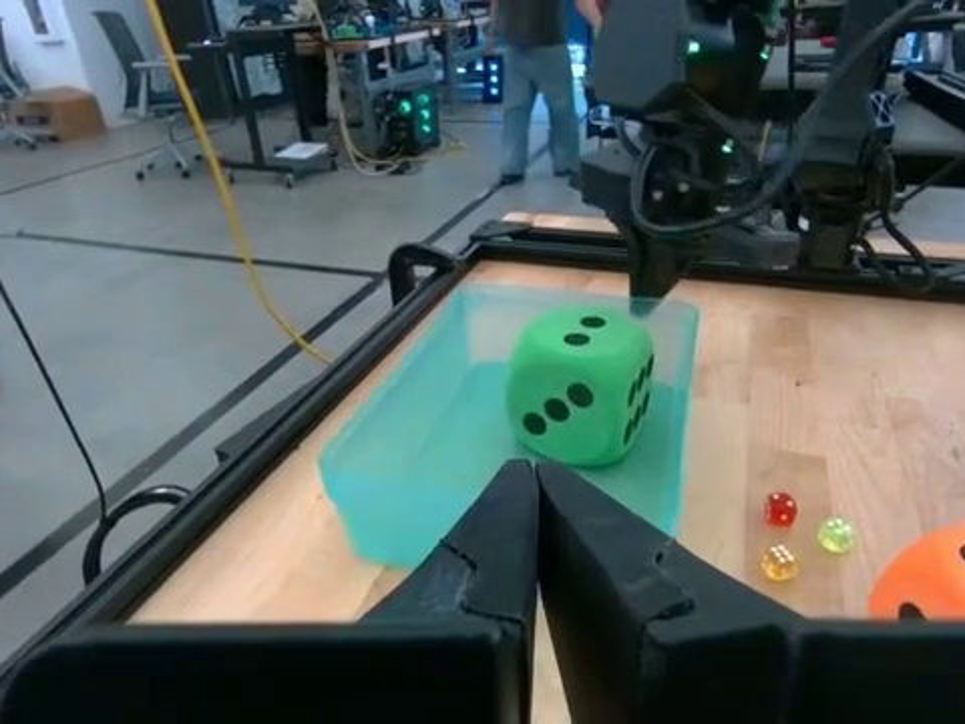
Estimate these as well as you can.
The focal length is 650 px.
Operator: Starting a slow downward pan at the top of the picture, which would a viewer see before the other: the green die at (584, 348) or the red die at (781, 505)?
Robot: the green die
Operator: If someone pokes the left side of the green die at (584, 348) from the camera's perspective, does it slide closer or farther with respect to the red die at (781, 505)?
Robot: closer
